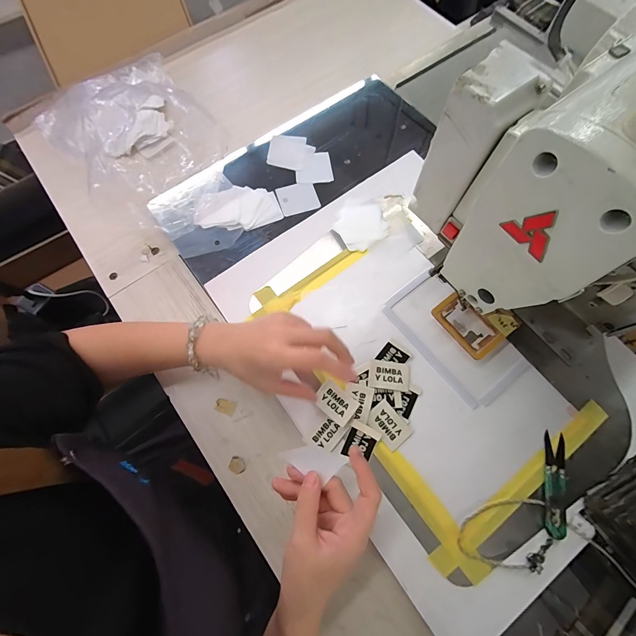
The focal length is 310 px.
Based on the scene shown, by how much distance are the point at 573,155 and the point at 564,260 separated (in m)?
0.067

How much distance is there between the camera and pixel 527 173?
7.79 inches

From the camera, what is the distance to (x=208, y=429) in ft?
1.272

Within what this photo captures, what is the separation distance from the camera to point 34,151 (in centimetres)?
52.8

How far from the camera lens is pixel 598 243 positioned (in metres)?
0.187

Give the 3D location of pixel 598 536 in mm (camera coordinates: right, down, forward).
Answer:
(293, 228, 324)

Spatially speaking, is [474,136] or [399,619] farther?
[399,619]

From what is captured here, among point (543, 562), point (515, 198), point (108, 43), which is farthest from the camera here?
point (108, 43)

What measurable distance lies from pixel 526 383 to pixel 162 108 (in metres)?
0.710

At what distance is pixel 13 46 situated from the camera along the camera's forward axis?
665 mm

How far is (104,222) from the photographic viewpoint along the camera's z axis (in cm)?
48.1

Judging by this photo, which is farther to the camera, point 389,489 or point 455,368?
point 455,368

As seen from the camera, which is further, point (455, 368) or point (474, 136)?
point (455, 368)

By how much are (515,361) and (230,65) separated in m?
0.718

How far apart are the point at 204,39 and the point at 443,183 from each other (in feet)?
2.155

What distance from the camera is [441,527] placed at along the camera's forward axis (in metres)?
0.329

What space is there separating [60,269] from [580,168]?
890 mm

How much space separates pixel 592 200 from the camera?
176mm

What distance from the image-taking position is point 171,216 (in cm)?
46.5

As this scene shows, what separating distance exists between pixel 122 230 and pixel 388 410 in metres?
0.463

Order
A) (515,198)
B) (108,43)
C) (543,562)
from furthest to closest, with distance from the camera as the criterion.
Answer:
(108,43) → (543,562) → (515,198)

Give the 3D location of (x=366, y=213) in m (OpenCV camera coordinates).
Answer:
(0.072, -0.154, 0.459)

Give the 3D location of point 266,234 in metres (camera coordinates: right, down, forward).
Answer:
(-0.075, -0.122, 0.452)
